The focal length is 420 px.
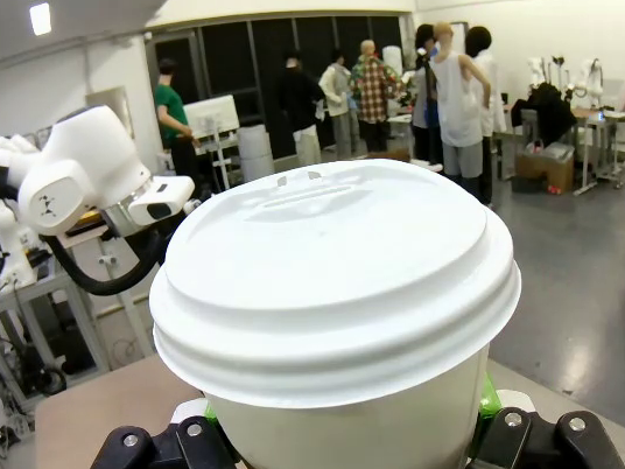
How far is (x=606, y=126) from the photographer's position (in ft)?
13.03

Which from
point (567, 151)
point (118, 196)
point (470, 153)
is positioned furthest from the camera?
point (567, 151)

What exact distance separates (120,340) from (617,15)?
679.2 centimetres

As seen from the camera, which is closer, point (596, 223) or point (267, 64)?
point (596, 223)

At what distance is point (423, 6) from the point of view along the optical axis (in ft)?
23.56

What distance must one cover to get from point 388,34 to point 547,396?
7.53m

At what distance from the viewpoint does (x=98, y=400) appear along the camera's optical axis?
2.464 feet

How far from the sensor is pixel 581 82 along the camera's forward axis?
375.4 cm

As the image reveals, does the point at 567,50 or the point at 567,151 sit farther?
the point at 567,50

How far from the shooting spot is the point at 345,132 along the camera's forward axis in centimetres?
534.7

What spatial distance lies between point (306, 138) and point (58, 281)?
2978 millimetres

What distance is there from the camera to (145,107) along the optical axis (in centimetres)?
593.1

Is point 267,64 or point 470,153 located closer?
point 470,153

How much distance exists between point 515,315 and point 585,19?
16.750 ft

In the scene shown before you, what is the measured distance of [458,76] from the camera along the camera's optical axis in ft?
9.23

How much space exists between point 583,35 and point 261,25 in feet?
16.56

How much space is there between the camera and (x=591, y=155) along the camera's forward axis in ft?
13.36

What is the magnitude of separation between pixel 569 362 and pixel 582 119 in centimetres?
295.9

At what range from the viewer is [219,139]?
5291 millimetres

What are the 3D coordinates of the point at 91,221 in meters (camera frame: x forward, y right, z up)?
(1.914, -1.095, 0.074)

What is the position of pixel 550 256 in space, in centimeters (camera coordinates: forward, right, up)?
(277.1, 174.2, -14.6)

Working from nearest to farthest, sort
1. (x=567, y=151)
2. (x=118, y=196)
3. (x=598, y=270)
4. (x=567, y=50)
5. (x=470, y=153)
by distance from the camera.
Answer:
(x=118, y=196) → (x=598, y=270) → (x=470, y=153) → (x=567, y=151) → (x=567, y=50)

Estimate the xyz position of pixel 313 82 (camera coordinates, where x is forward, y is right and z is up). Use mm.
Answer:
(4507, -2, 1685)
